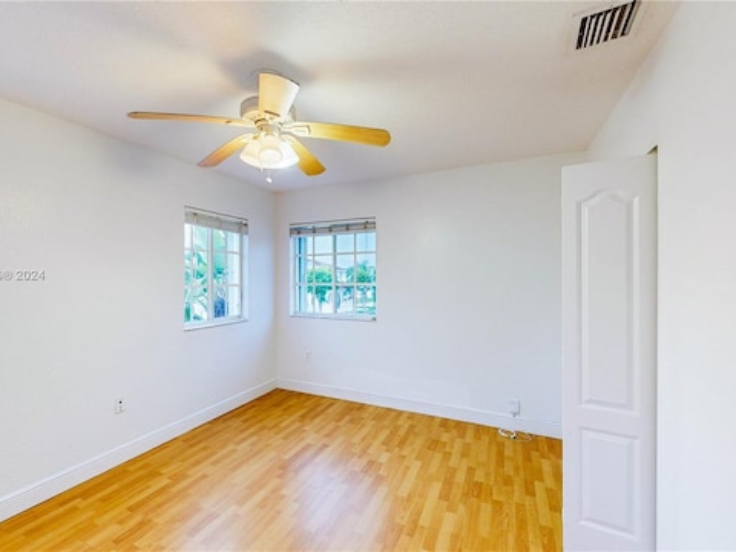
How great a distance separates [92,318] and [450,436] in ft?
9.49

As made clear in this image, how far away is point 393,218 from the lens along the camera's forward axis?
3.65 metres

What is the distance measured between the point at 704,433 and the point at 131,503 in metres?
2.72

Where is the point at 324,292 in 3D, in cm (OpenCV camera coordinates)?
(-54, 19, 410)

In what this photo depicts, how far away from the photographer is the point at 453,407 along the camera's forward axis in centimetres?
344

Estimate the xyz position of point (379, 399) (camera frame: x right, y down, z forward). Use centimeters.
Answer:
(9, 128, 373)

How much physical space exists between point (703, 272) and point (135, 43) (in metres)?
2.29

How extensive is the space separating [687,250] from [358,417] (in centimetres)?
281

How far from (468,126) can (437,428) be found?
8.16 ft

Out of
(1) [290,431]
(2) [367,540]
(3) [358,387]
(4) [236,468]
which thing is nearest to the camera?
(2) [367,540]

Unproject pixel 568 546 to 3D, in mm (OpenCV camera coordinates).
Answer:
(918, 1264, 1753)

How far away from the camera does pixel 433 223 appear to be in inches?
138

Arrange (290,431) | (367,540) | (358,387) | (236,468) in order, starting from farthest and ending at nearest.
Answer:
(358,387) > (290,431) > (236,468) > (367,540)

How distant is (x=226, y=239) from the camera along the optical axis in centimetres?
361

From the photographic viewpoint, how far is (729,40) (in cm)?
109

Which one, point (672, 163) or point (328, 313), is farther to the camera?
point (328, 313)

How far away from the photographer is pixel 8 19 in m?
1.26

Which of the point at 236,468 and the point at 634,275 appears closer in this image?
the point at 634,275

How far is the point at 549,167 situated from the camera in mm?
3107

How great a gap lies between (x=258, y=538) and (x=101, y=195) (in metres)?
2.38

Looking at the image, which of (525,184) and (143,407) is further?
(525,184)

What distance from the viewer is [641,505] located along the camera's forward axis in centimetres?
163

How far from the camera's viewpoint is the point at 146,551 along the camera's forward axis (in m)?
1.65
